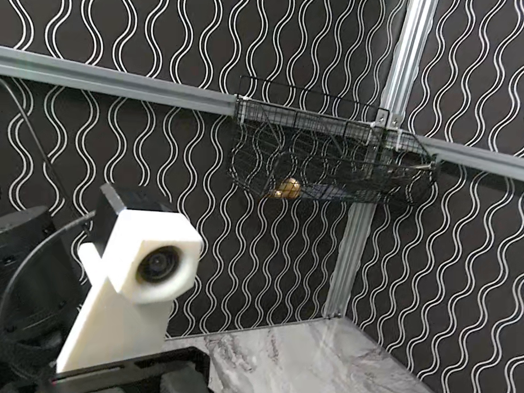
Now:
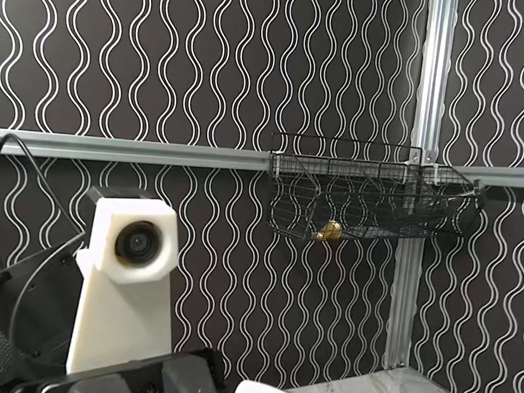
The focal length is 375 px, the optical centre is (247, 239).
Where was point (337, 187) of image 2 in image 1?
[300, 142]
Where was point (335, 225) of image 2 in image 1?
[294, 184]
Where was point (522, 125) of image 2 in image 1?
[486, 105]
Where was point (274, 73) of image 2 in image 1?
[250, 6]
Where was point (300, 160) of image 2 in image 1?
[267, 109]
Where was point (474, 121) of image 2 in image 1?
[443, 92]
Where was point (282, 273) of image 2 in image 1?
[236, 222]
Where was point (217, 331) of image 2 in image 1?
hidden
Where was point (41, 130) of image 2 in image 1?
out of view
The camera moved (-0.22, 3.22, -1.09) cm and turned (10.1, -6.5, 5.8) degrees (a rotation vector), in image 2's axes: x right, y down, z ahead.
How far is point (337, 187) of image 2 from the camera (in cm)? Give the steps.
In image 1: (300, 142)
Lens distortion: small, but non-square pixels can throw off triangulation
Depth by eye ≈ 73.6 cm
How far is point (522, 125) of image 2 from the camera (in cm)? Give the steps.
In image 1: (486, 105)
Lens distortion: small, but non-square pixels can throw off triangulation
Depth by eye ≈ 64.0 cm
